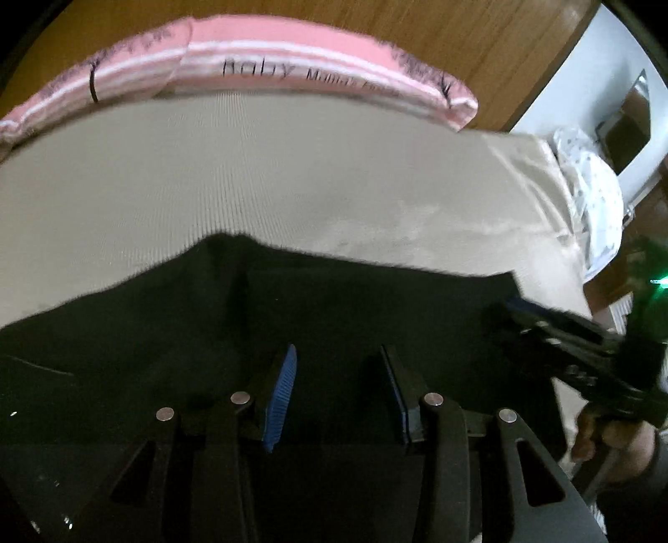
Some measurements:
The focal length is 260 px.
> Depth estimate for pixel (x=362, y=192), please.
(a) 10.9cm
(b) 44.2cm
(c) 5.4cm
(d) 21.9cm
d
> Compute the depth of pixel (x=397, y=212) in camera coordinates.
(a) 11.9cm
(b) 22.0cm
b
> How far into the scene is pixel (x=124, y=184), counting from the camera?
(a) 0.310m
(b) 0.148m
b
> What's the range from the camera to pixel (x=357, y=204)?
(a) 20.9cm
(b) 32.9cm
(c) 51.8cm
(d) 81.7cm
a
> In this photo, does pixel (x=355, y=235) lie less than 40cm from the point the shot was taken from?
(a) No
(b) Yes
b
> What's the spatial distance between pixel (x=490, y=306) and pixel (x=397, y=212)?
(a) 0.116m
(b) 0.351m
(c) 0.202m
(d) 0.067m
a
